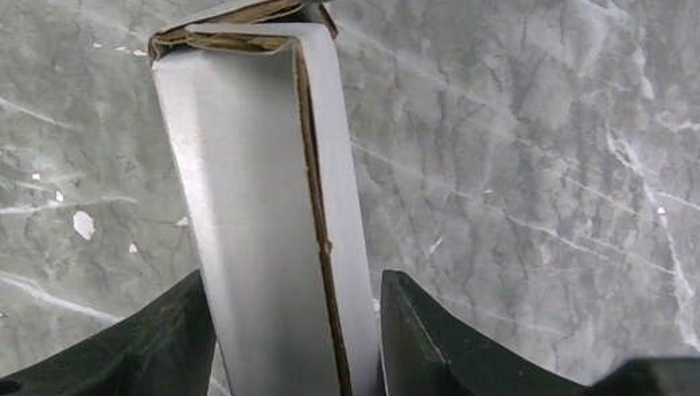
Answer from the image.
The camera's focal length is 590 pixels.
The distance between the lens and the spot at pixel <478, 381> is 3.0in.
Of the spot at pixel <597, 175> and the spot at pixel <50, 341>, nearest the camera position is the spot at pixel <50, 341>.
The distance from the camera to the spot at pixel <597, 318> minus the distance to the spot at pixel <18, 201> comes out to 2.5in.
